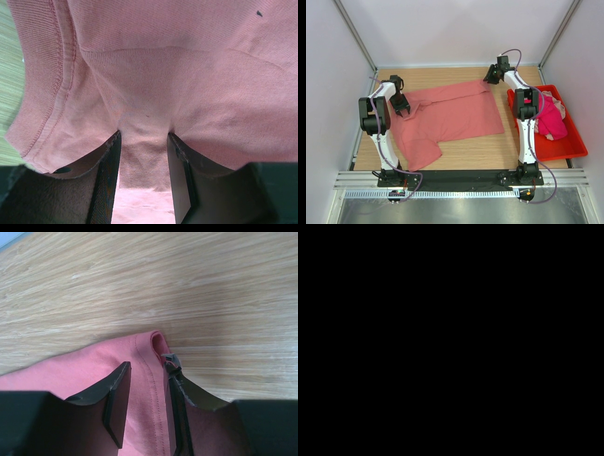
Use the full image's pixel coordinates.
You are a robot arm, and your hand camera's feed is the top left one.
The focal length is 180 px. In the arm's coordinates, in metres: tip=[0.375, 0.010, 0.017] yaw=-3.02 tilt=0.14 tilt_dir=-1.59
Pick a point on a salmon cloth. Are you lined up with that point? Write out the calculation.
Salmon cloth: pixel (186, 70)
Spot straight below the gripper: (145, 135)
Offset right in the picture: about 0.026 m
Offset up in the picture: about 0.060 m
Picture right, in the arm's axes = (cos(yaw), sin(yaw)) = (cos(-3.02), sin(-3.02)) = (-0.993, -0.121)
Picture up, in the arm's axes = (-sin(yaw), cos(yaw)) = (0.121, -0.993)
Move = offset right * picture right + offset up * picture up = 0.026 * (-0.993, -0.121) + 0.060 * (0.121, -0.993) = (-0.019, -0.063) m
Goal = tip + move = (0.375, 0.010) + (-0.019, -0.063) = (0.356, -0.053) m
Length of the move = sqrt((-0.019)^2 + (-0.063)^2) = 0.066 m
Lined up (within 0.02 m)? 0.066 >= 0.02, so no
